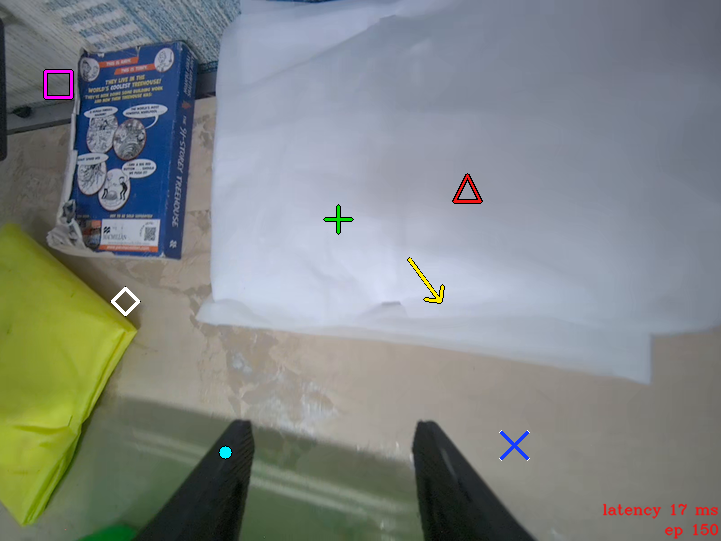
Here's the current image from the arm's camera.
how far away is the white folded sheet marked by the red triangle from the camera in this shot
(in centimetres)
19 cm.
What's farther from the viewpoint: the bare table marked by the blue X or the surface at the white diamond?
The surface at the white diamond.
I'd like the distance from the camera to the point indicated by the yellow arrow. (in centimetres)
20 cm.
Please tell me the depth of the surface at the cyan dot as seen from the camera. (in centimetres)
8 cm.
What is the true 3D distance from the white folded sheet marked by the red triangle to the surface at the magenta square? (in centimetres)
48 cm.
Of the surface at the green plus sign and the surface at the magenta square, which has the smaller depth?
The surface at the green plus sign.
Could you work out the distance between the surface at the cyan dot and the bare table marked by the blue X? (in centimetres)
21 cm.
